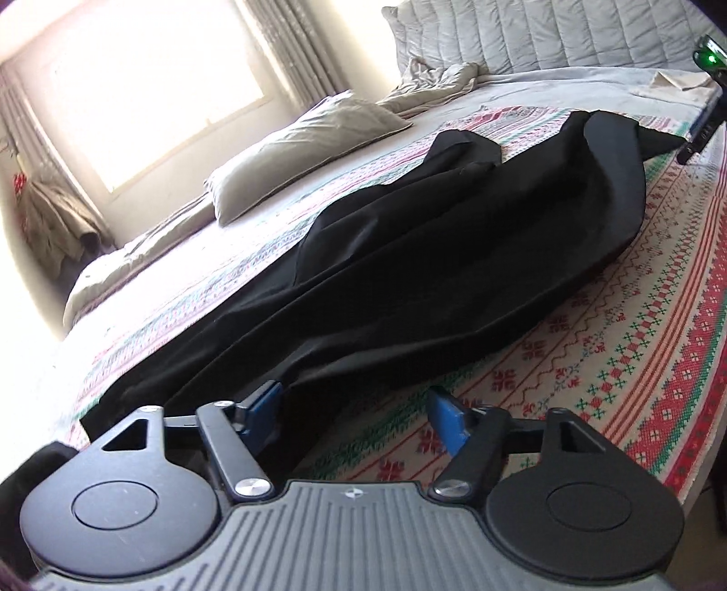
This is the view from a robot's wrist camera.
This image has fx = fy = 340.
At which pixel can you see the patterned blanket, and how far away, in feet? column 636, row 363, 0.4 feet
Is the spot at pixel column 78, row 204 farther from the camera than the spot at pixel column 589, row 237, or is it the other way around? The spot at pixel column 78, row 204 is the farther one.
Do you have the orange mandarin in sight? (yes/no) No.
